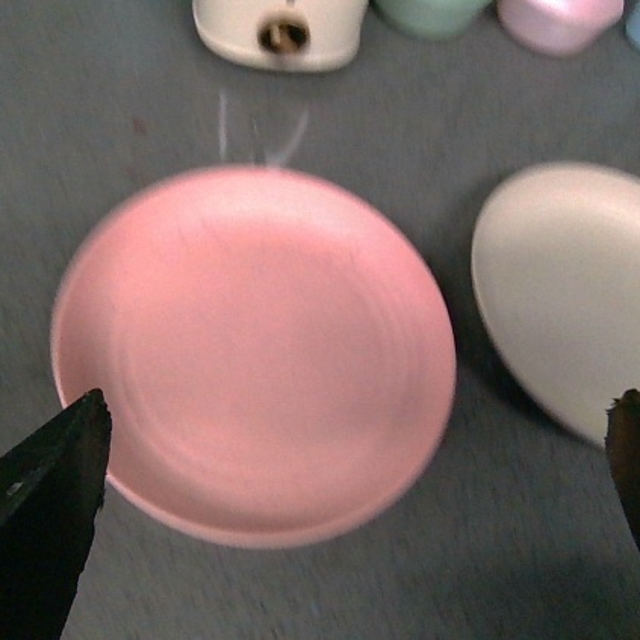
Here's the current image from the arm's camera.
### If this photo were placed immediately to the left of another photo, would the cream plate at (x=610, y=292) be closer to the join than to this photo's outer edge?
yes

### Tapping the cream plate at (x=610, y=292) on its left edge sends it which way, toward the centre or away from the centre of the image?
away from the centre

